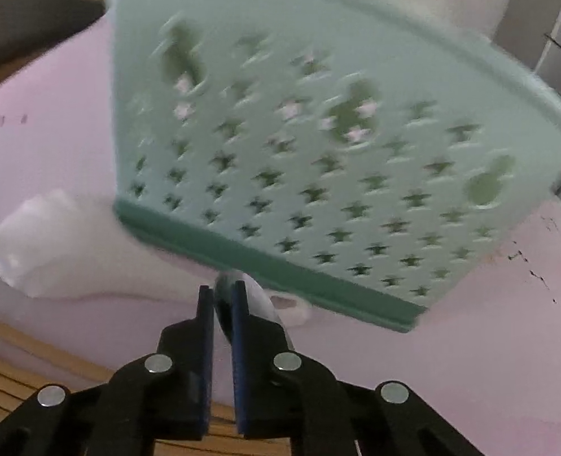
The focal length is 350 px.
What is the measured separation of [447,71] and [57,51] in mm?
362

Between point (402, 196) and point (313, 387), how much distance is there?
80 millimetres

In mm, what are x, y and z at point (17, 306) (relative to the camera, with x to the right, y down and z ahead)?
(-122, 40, 127)

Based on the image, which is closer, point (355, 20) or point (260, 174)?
point (355, 20)

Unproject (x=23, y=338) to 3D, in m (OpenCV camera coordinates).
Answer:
(-0.111, 0.052, 0.118)

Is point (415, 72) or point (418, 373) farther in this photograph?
point (418, 373)

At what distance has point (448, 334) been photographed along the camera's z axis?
0.649 feet

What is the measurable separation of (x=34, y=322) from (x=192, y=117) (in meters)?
0.117

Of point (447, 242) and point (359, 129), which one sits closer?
point (359, 129)

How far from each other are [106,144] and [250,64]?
0.506ft

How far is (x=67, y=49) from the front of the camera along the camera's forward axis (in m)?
0.278

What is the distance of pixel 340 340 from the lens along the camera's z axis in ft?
0.570

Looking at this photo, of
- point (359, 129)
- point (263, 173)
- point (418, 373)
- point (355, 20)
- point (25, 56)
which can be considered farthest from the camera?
point (25, 56)

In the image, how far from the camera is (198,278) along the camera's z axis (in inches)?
6.72

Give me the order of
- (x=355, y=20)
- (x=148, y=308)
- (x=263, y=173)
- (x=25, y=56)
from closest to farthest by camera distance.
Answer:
(x=355, y=20)
(x=263, y=173)
(x=148, y=308)
(x=25, y=56)

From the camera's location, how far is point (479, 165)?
4.28 inches

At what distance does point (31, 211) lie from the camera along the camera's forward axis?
0.159 metres

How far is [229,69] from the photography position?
101mm

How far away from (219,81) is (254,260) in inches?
3.57

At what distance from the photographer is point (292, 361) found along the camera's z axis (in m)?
0.082

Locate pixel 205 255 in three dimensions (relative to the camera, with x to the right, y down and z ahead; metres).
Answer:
(-0.038, 0.014, 0.172)

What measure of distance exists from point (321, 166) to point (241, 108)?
3.5cm

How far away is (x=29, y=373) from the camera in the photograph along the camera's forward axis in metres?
0.111
